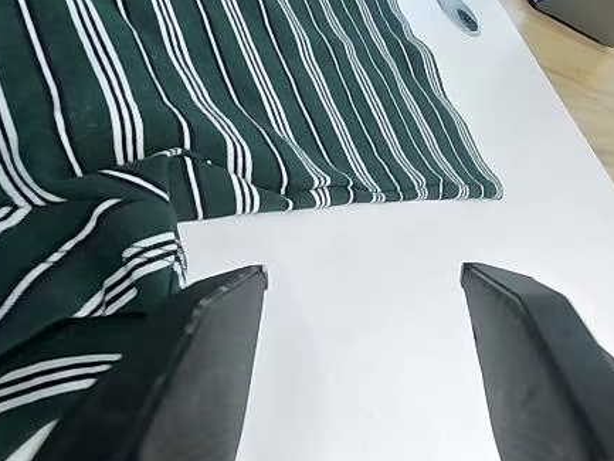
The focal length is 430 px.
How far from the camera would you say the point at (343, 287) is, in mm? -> Somewhere near 186 millimeters.
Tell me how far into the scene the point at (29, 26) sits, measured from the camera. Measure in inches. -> Roughly 6.5 inches.
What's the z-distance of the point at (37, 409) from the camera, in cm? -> Approximately 11.2 centimeters.
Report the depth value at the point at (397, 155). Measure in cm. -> The point at (397, 155) sits about 26.4 centimeters away.
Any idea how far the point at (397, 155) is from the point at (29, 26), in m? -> 0.182 meters
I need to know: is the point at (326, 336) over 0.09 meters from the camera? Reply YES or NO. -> YES.
